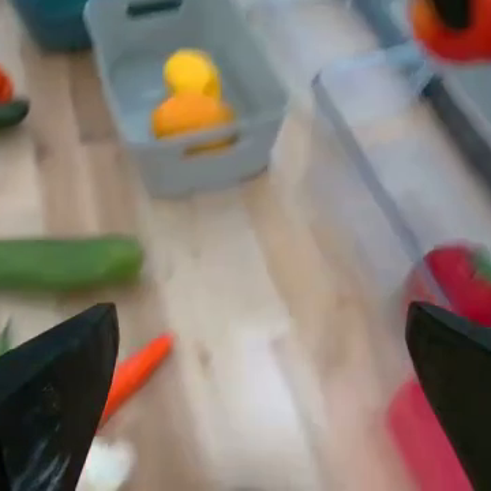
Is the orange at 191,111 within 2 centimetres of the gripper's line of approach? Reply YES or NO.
NO.
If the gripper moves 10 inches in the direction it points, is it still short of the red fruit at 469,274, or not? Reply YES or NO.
NO.
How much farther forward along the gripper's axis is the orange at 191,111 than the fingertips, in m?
0.301 metres in the pointing direction.
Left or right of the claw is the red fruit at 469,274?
Confirmed: right.
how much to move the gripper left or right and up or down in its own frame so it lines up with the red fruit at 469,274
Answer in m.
The gripper should go 0.156 metres right and 0.067 metres down.
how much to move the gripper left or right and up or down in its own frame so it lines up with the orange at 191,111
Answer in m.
The alignment correction needed for the orange at 191,111 in gripper coordinates is 0.037 metres left and 0.030 metres up.
